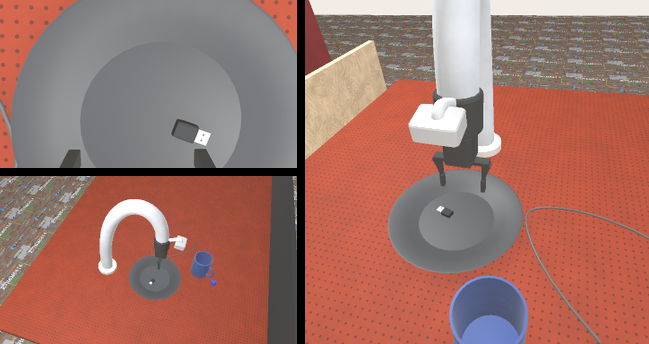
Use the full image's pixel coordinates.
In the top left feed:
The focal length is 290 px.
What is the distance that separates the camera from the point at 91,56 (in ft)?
0.78

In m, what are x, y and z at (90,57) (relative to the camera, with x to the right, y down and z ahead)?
(-0.049, -0.022, 0.236)

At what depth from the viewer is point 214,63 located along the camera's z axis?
25.0 centimetres

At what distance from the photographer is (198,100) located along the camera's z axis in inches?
10.06

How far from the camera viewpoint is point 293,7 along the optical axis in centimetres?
25.1

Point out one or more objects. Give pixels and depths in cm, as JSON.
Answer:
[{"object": "USB stick", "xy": [190, 132], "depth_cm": 25.0}, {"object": "plate", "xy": [158, 77], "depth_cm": 24.9}]

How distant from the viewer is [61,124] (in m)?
0.24

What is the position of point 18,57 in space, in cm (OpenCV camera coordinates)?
(-11.1, -2.2, 23.9)

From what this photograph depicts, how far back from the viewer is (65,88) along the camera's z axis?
238mm

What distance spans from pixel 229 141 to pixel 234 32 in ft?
0.32

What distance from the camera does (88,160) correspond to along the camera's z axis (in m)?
0.26

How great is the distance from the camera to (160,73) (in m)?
0.25
